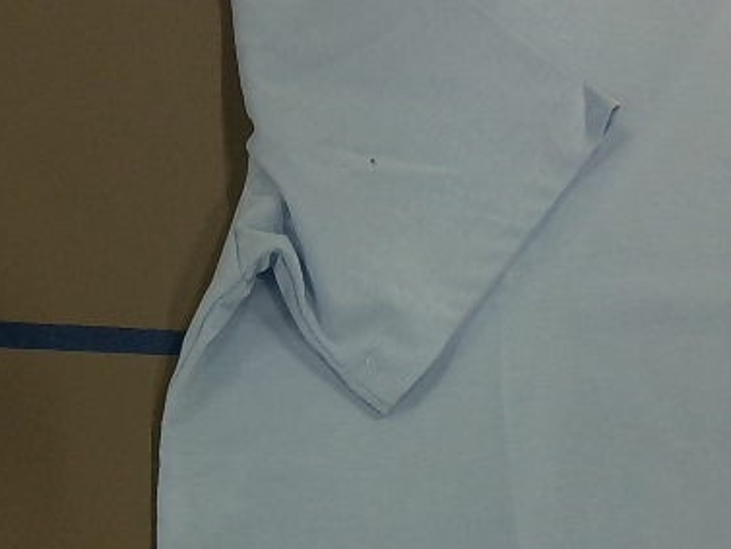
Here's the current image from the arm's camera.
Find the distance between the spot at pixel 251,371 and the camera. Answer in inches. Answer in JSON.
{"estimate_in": 13.4}
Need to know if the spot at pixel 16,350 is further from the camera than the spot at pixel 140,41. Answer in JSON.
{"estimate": false}
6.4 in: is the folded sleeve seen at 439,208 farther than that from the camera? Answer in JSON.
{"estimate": true}
